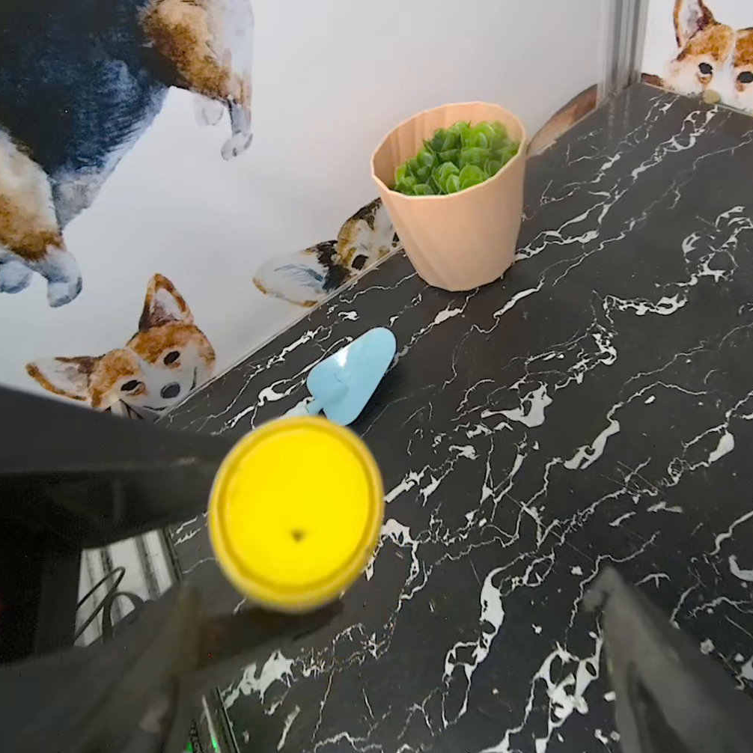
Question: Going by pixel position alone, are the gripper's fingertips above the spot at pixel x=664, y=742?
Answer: Yes.

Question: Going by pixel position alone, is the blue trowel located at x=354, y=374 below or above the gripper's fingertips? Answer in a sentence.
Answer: In the image, the blue trowel located at x=354, y=374 is above the gripper's fingertips.

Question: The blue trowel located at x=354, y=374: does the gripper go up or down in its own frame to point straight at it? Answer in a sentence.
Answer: To aim directly at the blue trowel located at x=354, y=374, the end effector must shift, in its own frame, down.

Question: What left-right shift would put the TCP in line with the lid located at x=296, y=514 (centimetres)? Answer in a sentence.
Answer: The sideways correction needed to align the end effector with the lid located at x=296, y=514 is 1.9 centimetres to the left.

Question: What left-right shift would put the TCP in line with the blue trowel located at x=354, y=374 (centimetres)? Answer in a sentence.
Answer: The sideways correction needed to align the end effector with the blue trowel located at x=354, y=374 is 4.6 centimetres to the left.

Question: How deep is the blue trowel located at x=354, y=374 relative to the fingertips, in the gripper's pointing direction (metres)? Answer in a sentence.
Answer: Along where the gripper points, the separation between its tips and the blue trowel located at x=354, y=374 is 0.314 metres.

